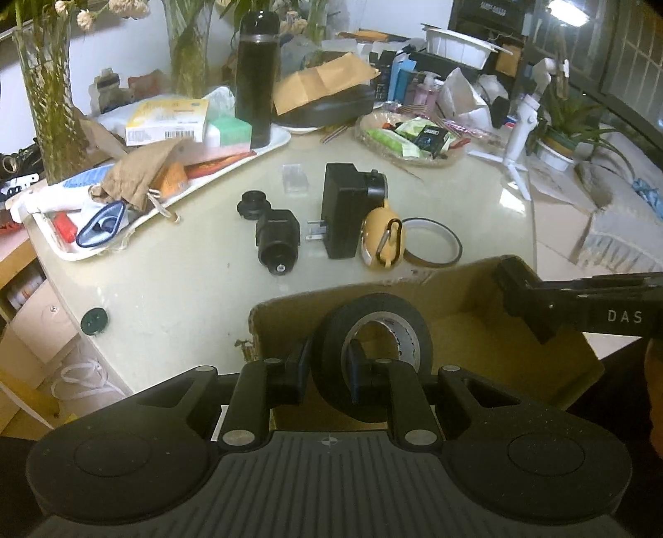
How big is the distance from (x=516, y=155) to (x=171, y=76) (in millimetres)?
713

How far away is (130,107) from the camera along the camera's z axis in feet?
1.262

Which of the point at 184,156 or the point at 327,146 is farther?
the point at 327,146

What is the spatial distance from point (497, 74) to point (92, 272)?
5.152ft

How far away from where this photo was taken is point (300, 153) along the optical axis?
49.5cm

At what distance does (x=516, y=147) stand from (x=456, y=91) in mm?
258

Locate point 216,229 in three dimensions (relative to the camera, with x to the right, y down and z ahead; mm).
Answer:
(-128, -53, 336)

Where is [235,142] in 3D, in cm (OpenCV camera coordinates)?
(-14.1, -20.2, 42.3)

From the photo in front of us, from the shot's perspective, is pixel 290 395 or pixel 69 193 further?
pixel 69 193

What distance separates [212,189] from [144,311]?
8.16 inches

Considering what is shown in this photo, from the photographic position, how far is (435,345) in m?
0.252

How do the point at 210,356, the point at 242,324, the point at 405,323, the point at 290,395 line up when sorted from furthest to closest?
the point at 242,324
the point at 210,356
the point at 405,323
the point at 290,395

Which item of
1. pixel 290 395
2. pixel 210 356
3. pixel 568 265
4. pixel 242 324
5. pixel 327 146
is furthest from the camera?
pixel 568 265

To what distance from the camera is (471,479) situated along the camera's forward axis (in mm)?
44

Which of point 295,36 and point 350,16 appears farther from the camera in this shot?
point 350,16

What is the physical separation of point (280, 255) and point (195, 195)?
18.5 centimetres

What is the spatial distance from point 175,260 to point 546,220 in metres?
1.414

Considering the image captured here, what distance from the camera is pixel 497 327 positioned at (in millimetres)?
259

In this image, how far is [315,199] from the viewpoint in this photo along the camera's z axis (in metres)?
0.400

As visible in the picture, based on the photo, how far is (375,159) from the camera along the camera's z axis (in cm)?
51.8

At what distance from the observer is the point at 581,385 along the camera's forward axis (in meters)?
0.168

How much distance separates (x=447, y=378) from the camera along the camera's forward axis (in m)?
0.088

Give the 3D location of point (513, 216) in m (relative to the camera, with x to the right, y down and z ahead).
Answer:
(0.322, -0.103, 0.459)
